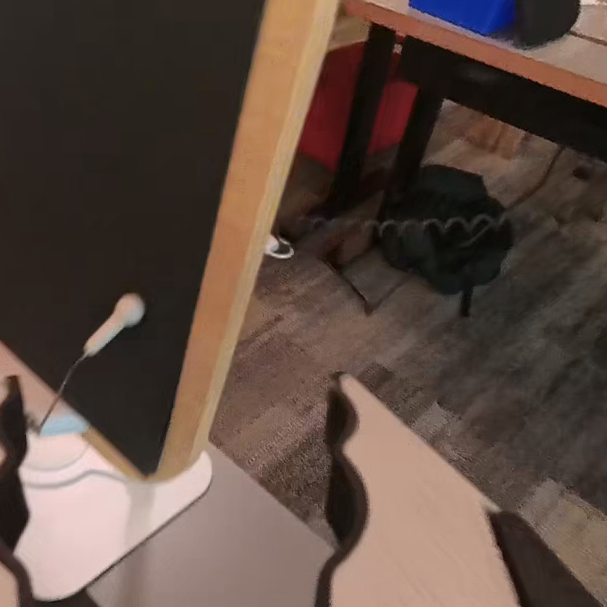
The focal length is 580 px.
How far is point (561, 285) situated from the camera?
2043mm

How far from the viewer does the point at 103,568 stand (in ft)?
1.146

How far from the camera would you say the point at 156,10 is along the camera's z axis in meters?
0.180

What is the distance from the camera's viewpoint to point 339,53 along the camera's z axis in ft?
7.948

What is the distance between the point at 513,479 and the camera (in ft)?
4.743
